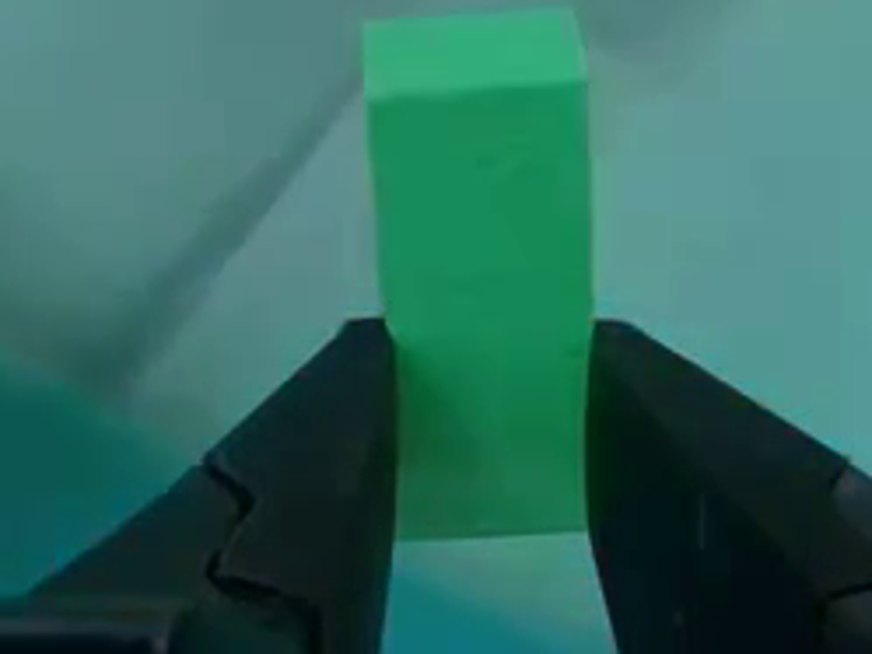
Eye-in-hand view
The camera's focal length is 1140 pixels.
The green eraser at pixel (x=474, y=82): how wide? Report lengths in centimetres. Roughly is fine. Close to 2 cm.
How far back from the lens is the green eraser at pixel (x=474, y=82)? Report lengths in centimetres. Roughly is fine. I'd say 9 cm.
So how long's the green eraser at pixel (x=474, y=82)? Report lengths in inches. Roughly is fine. It's 2 in long.
